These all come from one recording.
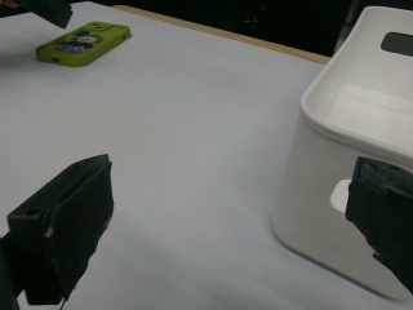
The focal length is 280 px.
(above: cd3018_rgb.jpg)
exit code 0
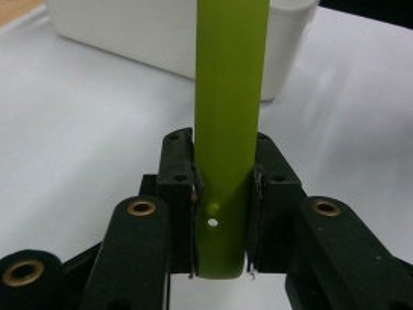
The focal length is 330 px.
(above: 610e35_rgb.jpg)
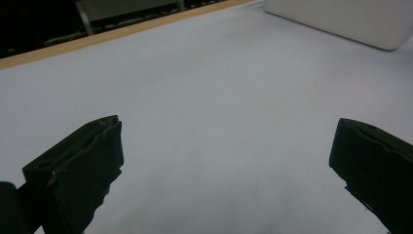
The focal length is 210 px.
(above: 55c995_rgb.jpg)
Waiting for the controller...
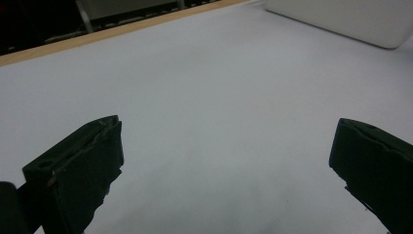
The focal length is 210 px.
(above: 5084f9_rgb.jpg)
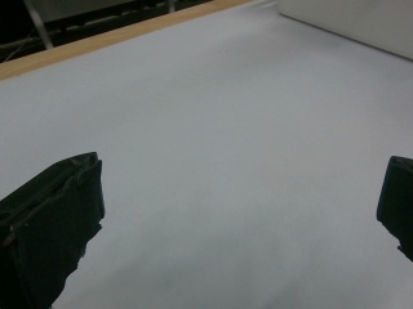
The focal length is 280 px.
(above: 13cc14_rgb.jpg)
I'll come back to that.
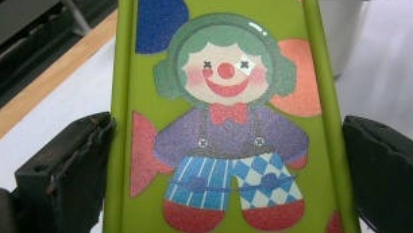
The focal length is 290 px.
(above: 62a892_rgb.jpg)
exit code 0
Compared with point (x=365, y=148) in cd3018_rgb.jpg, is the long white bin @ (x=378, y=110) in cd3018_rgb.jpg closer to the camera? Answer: No
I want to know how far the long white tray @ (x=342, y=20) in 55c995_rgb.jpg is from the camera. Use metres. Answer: 0.354 m
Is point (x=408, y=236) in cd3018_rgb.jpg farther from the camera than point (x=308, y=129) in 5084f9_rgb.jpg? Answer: No
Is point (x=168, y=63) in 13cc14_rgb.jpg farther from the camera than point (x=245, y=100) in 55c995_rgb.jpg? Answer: Yes
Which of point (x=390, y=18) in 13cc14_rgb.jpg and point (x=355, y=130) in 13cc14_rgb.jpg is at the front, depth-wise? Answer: Point (x=355, y=130) in 13cc14_rgb.jpg
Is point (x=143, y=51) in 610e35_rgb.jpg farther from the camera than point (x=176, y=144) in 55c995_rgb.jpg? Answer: Yes
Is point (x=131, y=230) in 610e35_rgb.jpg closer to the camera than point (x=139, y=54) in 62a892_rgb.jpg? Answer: Yes
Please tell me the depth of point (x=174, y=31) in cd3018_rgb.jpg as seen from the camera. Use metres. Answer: 0.495 m
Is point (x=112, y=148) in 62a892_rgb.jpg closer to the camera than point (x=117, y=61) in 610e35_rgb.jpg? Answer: Yes
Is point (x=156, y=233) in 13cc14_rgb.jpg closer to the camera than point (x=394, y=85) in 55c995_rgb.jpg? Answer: Yes
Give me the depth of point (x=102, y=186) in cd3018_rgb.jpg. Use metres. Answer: 0.081 m
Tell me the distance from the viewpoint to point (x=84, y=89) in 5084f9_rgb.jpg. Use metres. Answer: 0.273 m
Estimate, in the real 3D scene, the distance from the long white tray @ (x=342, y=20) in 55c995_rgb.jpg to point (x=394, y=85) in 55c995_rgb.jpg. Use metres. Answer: 0.150 m
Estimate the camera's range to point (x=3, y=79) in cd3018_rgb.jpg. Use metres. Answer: 0.324 m
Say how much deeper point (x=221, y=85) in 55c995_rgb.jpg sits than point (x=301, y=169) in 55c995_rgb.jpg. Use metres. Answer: 0.089 m
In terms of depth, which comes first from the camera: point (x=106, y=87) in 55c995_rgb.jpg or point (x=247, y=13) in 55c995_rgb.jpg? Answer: Point (x=106, y=87) in 55c995_rgb.jpg
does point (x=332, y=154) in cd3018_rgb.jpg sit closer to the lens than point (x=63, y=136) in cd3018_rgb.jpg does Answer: Yes
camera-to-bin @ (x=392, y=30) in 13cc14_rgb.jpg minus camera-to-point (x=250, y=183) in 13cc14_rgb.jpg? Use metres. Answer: 0.109 m
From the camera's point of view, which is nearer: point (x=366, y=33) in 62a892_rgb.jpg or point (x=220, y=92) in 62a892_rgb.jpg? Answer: Point (x=220, y=92) in 62a892_rgb.jpg
